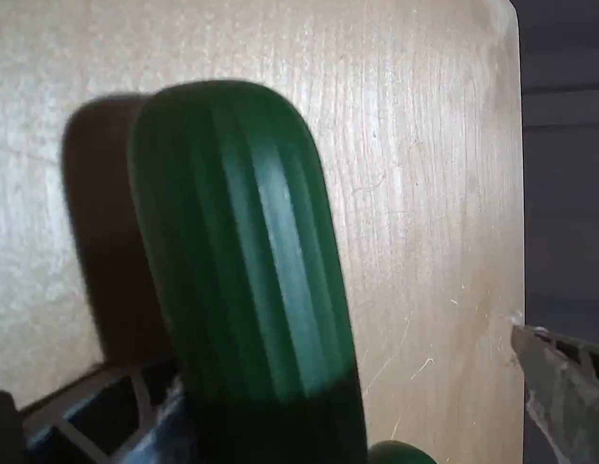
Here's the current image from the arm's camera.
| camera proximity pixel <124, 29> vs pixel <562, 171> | pixel <124, 29> |
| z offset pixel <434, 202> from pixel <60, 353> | 14.5 cm |
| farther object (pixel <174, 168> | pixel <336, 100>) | pixel <336, 100> |
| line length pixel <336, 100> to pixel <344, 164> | 2.2 cm |
